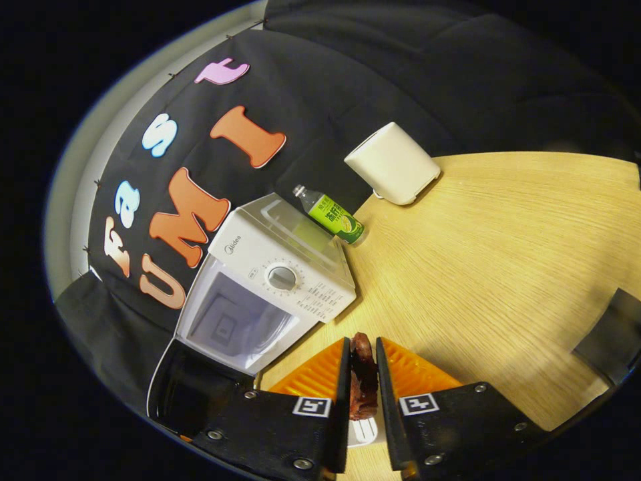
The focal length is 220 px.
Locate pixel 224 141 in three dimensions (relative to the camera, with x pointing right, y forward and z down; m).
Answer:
(-0.381, 0.669, -0.413)

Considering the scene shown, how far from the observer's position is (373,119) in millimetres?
647

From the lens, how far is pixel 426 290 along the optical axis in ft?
0.70

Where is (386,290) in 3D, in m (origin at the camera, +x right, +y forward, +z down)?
(0.090, 0.280, 0.080)

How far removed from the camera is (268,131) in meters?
0.67

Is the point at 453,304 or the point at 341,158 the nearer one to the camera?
the point at 453,304

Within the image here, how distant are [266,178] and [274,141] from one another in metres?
0.15

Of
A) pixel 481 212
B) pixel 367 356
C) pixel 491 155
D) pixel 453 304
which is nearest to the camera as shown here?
pixel 367 356

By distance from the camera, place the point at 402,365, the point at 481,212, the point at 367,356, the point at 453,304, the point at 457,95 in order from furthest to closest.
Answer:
1. the point at 457,95
2. the point at 481,212
3. the point at 453,304
4. the point at 367,356
5. the point at 402,365

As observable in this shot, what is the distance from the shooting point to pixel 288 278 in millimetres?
287

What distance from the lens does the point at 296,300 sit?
12.02 inches

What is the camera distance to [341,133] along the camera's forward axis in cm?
67.0

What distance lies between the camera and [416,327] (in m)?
0.19

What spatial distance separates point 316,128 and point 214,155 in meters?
0.40

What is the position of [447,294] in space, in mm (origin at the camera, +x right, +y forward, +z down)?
(127, 183, 63)

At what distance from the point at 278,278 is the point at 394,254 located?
183mm

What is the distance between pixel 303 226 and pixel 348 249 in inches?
5.59

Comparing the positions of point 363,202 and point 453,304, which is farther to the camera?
point 363,202

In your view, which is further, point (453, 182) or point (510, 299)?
point (453, 182)

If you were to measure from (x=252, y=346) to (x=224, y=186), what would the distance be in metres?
0.61

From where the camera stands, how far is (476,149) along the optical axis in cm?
60.5

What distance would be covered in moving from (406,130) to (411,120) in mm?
59

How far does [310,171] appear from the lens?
71.5cm
